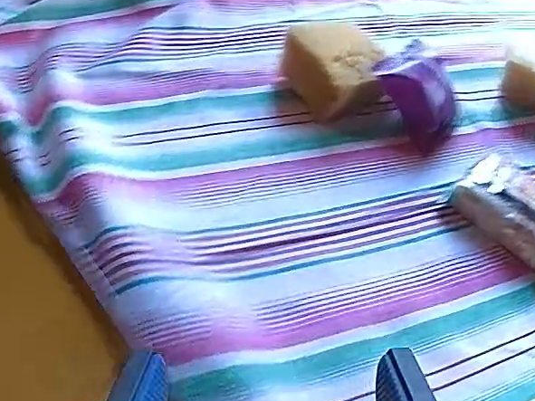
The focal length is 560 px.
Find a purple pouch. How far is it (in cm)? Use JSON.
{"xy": [415, 81], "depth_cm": 32.0}
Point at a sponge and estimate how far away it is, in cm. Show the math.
Location: (329, 61)
Edges: (281, 71), (372, 71)
Size in the image = 372 - 281 = 91 px
True size ≈ 5.8 cm
Depth = focal length · true size / size in the image = 560 · 5.8 / 91 = 35.7 cm
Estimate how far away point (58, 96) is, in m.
0.32
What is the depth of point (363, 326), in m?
0.25
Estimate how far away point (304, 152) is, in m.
0.32
